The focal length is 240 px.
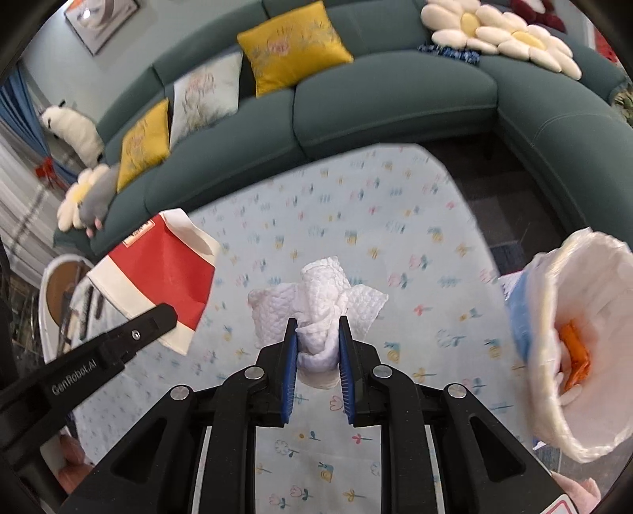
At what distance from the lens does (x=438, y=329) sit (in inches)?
7.94

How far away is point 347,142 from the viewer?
2.181 feet

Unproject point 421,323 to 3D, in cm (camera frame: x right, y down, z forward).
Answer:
(9.6, 5.4, 21.1)

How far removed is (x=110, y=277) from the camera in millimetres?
110

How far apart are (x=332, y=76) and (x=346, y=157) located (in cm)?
59.2

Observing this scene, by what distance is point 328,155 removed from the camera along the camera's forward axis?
28.05 inches

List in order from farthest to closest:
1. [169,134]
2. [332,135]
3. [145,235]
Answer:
[169,134], [332,135], [145,235]

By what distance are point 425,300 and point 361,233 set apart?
0.110 meters

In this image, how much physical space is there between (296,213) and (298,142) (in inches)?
17.96

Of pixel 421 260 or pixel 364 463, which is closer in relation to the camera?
pixel 364 463

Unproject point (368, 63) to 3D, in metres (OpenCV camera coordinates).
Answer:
(0.182, -0.725, 0.645)

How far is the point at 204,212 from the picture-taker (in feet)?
1.421

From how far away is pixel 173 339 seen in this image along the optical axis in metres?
0.139

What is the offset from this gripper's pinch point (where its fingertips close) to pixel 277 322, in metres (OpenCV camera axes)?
(-0.024, -0.005, 0.007)

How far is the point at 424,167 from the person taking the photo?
0.300 meters

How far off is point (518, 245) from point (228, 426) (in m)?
0.864

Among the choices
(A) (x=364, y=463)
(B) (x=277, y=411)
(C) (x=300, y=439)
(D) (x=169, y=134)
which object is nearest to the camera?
(B) (x=277, y=411)

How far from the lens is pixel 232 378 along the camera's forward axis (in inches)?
2.90

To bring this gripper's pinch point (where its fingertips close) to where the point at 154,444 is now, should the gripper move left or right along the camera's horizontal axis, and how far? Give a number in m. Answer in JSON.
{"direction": "left", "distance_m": 0.050}

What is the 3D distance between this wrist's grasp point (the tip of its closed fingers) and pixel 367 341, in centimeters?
10.8

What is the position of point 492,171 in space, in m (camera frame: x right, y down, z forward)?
(0.693, -0.374, 0.743)

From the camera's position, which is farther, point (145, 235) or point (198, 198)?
point (198, 198)

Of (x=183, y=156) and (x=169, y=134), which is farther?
(x=169, y=134)

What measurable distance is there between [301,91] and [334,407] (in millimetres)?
925

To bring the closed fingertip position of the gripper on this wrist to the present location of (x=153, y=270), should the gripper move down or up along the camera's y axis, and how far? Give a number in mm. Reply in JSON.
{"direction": "up", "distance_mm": 34}

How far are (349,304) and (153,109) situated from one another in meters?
1.502

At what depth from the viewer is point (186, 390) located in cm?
6.4
